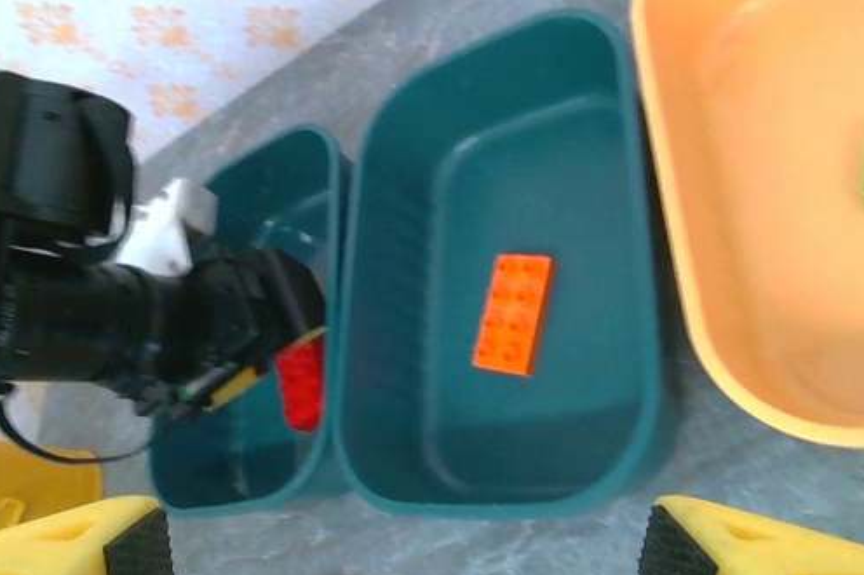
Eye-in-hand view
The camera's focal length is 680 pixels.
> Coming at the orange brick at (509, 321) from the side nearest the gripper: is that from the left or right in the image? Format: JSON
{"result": "left"}
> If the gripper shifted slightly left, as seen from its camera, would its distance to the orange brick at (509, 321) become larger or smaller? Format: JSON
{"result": "larger"}
